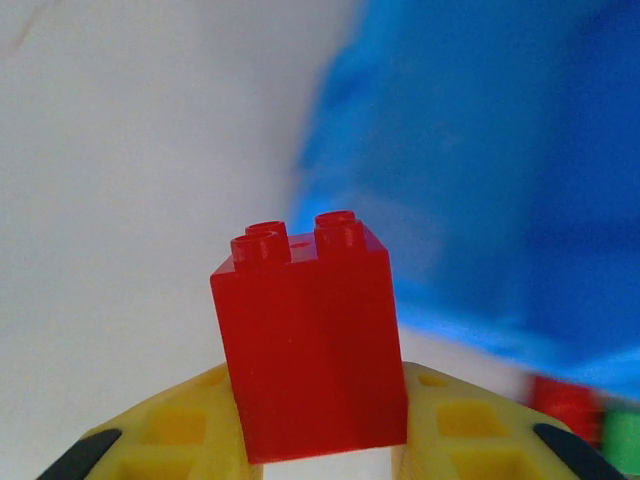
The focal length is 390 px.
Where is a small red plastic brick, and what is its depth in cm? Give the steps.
Pixel: (305, 307)
Edges: (224, 348), (396, 323)
Apparent size = √((396 − 224)² + (348 − 323)²) = 174 px
True size ≈ 3.2 cm
Depth = focal length × true size / apparent size = 390 × 3.2 / 174 = 7.2 cm
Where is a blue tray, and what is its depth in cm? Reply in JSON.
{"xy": [476, 124], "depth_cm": 23.4}
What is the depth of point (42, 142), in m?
0.199
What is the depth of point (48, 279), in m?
0.197
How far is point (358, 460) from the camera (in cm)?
21.8
